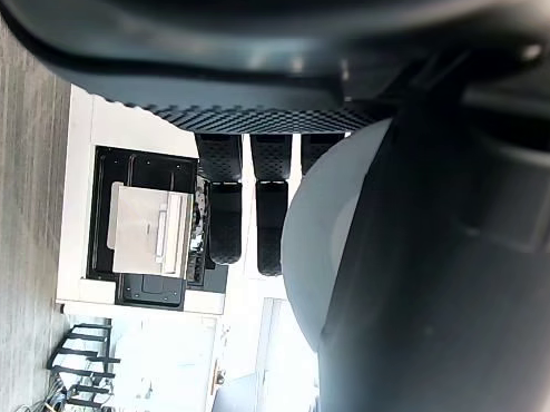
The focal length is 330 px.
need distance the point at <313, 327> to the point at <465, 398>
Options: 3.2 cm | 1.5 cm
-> 3.2 cm
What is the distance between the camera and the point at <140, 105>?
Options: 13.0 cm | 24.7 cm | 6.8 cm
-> 6.8 cm
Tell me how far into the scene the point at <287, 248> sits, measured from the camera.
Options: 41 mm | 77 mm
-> 77 mm
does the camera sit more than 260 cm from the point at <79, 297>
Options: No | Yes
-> No
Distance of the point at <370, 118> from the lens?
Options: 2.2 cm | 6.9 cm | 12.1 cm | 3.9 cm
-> 6.9 cm
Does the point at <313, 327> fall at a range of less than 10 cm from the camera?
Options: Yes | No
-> Yes
